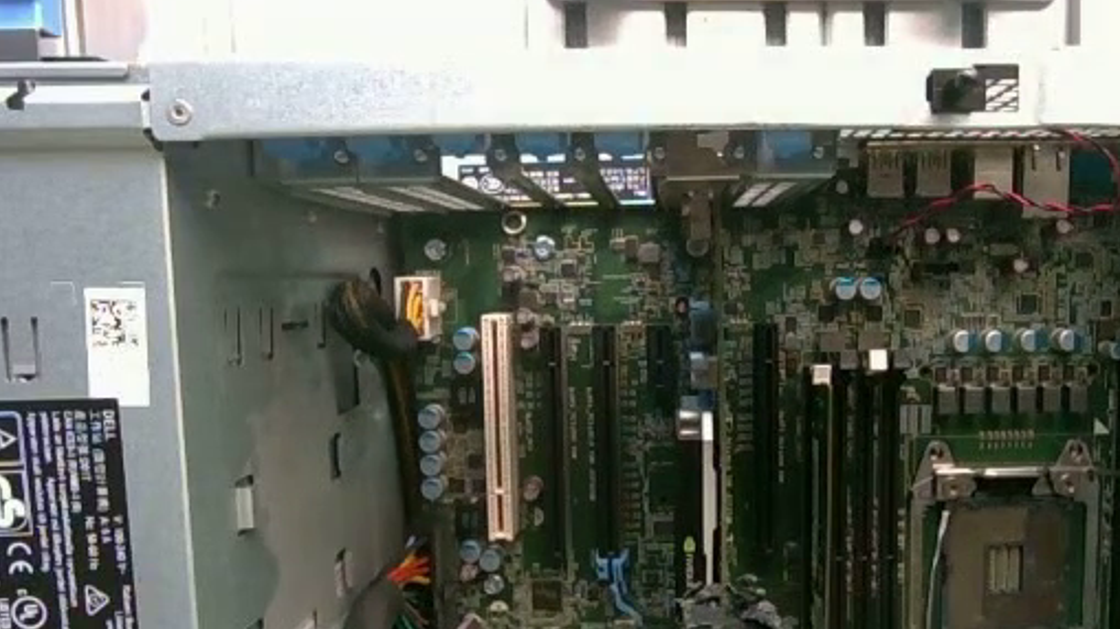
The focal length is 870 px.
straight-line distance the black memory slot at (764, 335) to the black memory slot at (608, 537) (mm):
100
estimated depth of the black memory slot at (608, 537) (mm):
339
